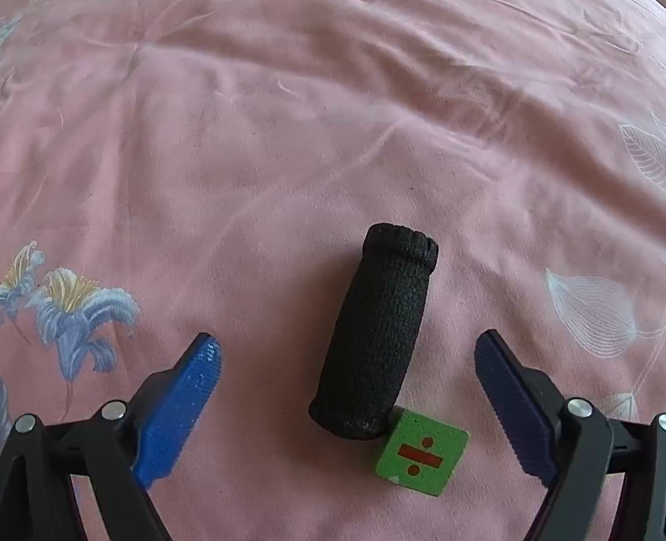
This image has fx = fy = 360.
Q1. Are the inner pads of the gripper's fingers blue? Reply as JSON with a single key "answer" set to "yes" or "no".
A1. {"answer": "yes"}

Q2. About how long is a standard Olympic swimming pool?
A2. A standard Olympic swimming pool is 50 metres long.

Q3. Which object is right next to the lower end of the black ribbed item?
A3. a green block

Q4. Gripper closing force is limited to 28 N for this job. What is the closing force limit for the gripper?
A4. 28 N

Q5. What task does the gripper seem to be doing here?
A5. It seems to be reaching down to pick up an object from the cloth.

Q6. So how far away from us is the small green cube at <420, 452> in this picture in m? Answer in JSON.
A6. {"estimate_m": 0.118}

